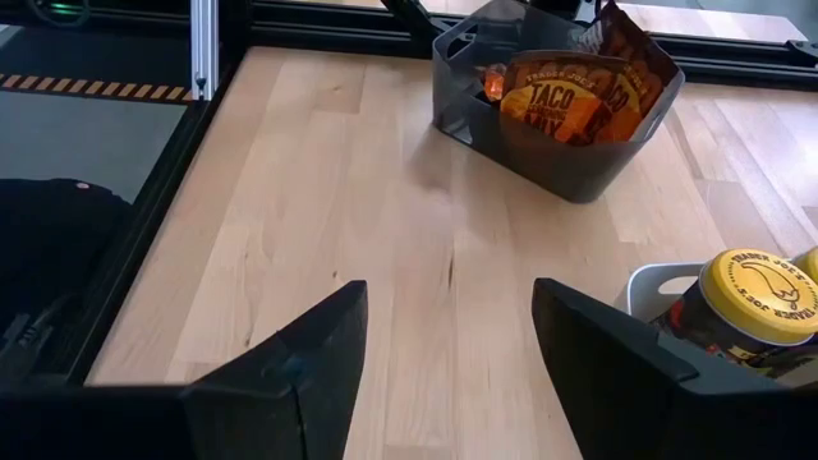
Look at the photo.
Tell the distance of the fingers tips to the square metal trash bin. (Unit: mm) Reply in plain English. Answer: I don't see a square metal trash bin.
At which pixel can you see the dark bin, and how far away, in mm? Answer: (563,168), 354 mm
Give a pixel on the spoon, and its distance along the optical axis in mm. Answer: I can't see the spoon here.
